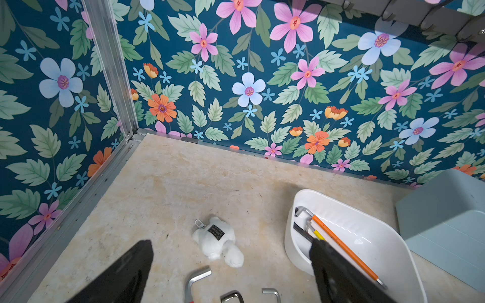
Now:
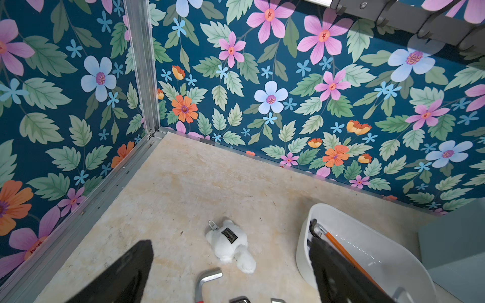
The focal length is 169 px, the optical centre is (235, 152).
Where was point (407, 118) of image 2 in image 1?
[380, 100]
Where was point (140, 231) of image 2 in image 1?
[123, 240]
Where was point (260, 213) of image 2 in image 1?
[247, 207]
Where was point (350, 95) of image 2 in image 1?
[325, 81]
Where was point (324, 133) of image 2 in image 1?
[304, 121]
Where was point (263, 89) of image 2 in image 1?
[240, 81]
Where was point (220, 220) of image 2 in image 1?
[207, 218]
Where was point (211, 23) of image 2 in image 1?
[179, 15]
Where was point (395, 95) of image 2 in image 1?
[367, 78]
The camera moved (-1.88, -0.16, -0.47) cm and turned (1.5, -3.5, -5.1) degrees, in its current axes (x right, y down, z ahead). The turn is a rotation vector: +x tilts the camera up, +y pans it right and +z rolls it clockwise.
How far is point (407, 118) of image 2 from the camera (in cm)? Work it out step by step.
Match in image 1: (380, 100)
Lens distortion: small
Corrected for the turn = (380, 100) rotated by (-1.5, 3.5, 5.1) degrees = (402, 116)
Parallax in x = 402 − 407 = -5 px, too small to triangulate
Depth by eye ≈ 42.4 cm
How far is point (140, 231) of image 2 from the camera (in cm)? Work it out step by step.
Match in image 1: (123, 240)
Lens distortion: small
Corrected for the turn = (123, 240) rotated by (-1.5, 3.5, 5.1) degrees = (129, 232)
Parallax in x = 129 − 140 = -11 px
Pixels from centre = 129 − 235 = -106 px
Depth = (focal length × move right − pixels from centre × move ahead) ÷ parallax = (169 × (-1.88) − (-106) × (-0.47)) ÷ (-11) = (-317.72 − 49.82) ÷ (-11) = -367.54 ÷ (-11) = 33.4 cm
